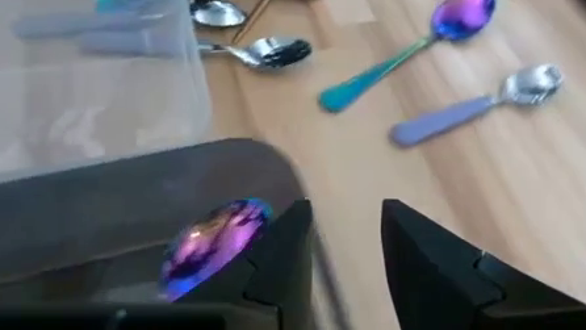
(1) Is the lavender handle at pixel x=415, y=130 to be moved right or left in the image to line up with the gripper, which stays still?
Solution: left
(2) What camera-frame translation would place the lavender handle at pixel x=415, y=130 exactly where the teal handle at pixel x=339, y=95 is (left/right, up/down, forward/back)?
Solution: left 5.4 centimetres, up 2.6 centimetres, forward 1.0 centimetres
